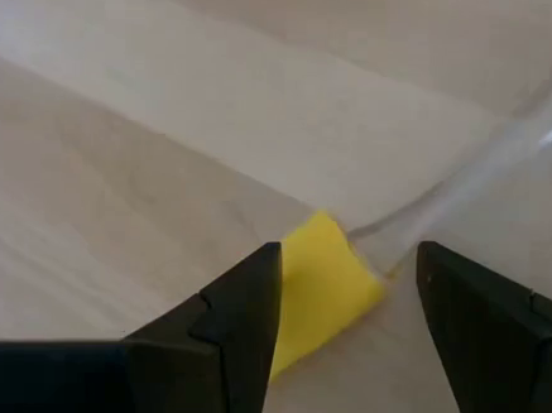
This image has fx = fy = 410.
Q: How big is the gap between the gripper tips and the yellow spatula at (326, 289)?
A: 0.5in
